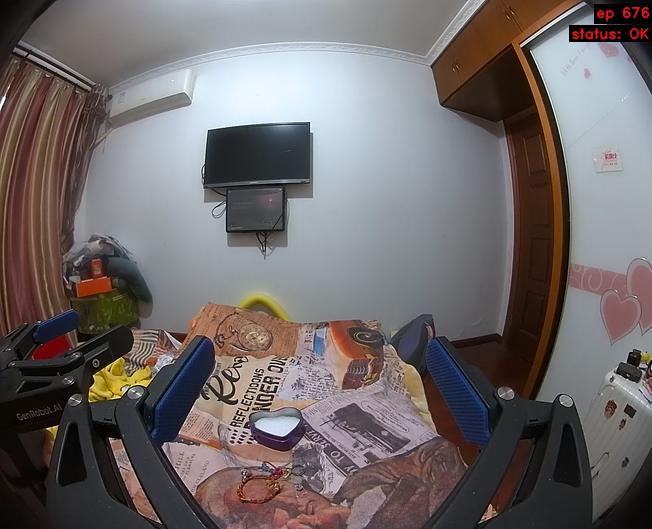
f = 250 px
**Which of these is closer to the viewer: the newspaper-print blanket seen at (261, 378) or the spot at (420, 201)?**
newspaper-print blanket seen at (261, 378)

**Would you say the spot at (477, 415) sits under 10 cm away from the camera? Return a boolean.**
True

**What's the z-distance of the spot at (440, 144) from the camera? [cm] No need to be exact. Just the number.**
161

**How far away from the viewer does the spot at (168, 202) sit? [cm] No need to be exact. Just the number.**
157

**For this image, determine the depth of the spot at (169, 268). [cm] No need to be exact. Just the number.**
164

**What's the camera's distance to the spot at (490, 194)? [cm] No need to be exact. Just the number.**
168

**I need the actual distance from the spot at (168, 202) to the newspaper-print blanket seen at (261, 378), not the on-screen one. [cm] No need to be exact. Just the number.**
158

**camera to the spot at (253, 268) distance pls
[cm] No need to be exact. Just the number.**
168

